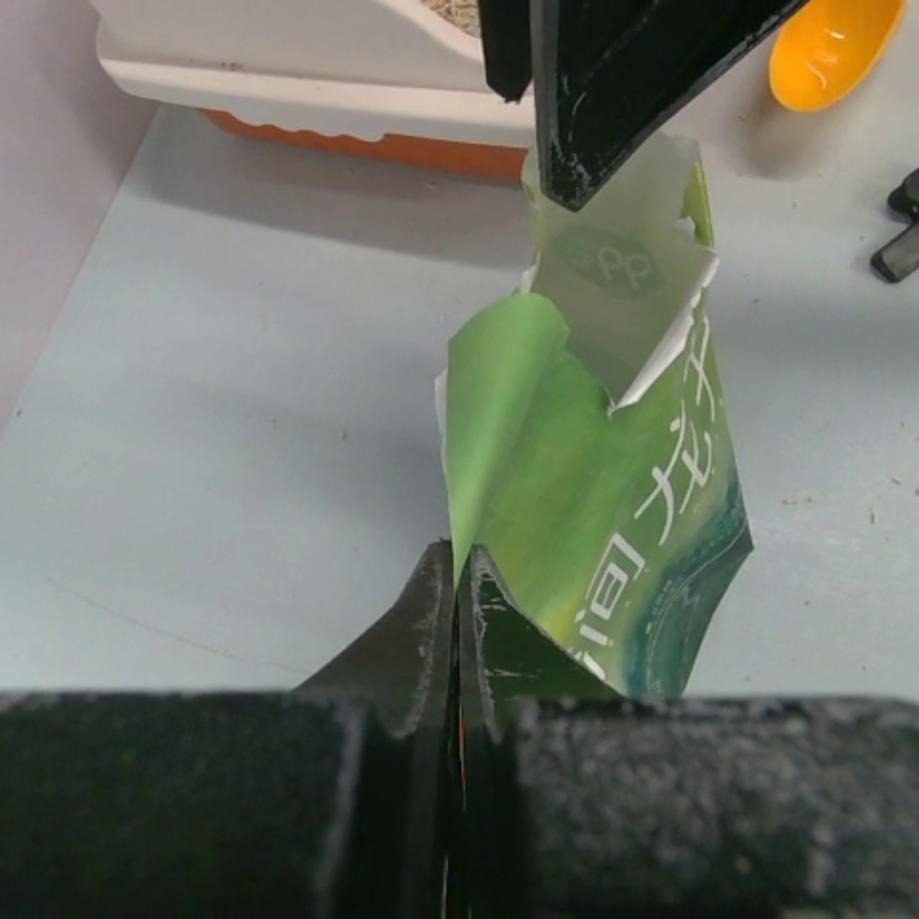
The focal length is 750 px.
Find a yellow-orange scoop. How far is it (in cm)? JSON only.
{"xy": [829, 46], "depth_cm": 45.2}
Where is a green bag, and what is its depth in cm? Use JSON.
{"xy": [592, 473], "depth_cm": 20.2}
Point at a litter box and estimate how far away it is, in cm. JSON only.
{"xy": [370, 77], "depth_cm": 42.8}
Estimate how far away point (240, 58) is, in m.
0.46
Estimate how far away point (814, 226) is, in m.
0.45
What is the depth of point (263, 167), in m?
0.58
